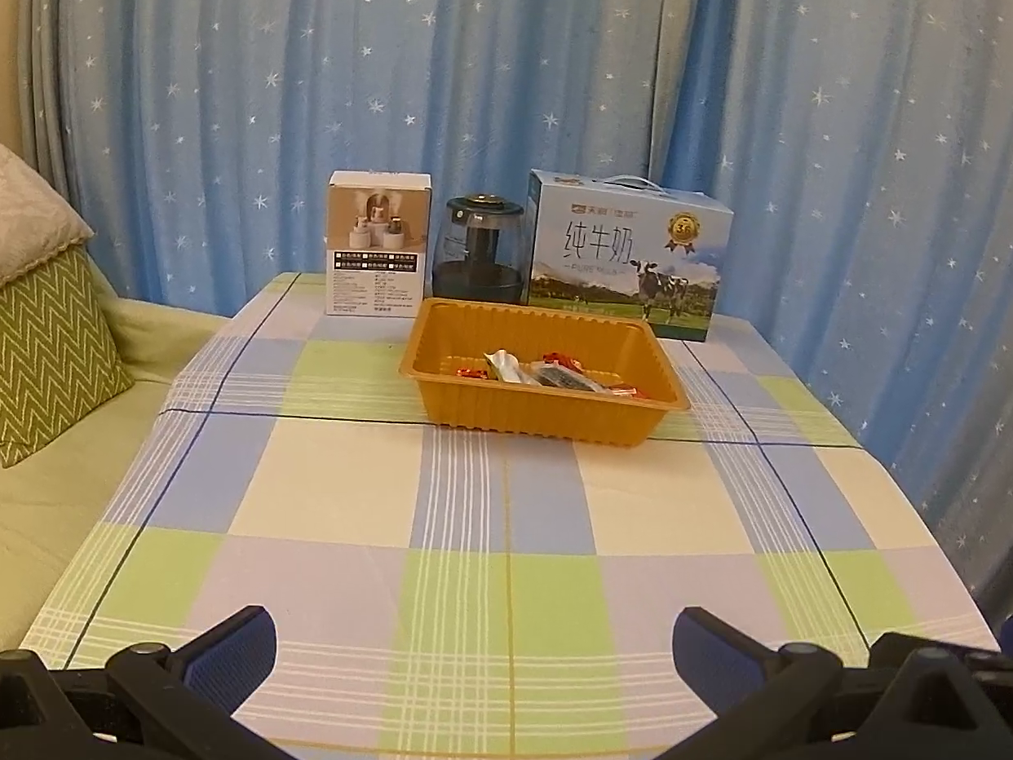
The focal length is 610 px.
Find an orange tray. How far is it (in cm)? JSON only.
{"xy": [539, 421], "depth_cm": 57.5}
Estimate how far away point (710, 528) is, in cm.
50.7
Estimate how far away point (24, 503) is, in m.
0.878
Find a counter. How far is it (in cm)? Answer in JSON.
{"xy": [508, 503], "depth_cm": 51.4}
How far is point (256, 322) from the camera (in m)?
0.763
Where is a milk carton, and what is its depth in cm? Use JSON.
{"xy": [621, 254], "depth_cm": 76.6}
